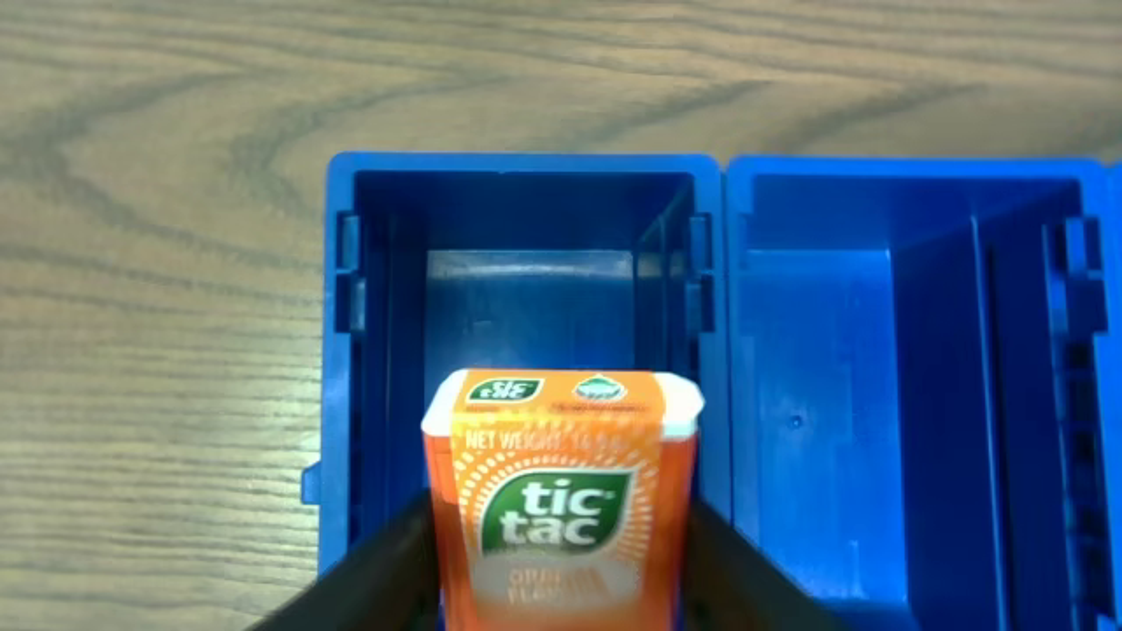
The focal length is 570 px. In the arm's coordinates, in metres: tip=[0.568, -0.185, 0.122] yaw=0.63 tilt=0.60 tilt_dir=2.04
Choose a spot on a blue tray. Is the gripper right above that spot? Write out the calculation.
Blue tray: at (870, 295)
Going straight down, the gripper lands at: (550, 527)
Gap right in the image ≈ 0.128 m
Gap up in the image ≈ 0.062 m
Image right, in the arm's axes = (cos(yaw), sin(yaw)) = (cos(0.63), sin(0.63)) = (0.808, 0.589)
Image up, in the arm's axes = (-sin(yaw), cos(yaw)) = (-0.589, 0.808)
Move = gap right × image right + gap up × image up = 0.128 × (0.808, 0.589) + 0.062 × (-0.589, 0.808) = (0.067, 0.125) m
Target = tip + move = (0.568, -0.185) + (0.067, 0.125) = (0.635, -0.060) m
Length of the move = √(0.067² + 0.125²) = 0.142 m
Lined up (within 0.02 m)? 0.142 ≥ 0.02, so no
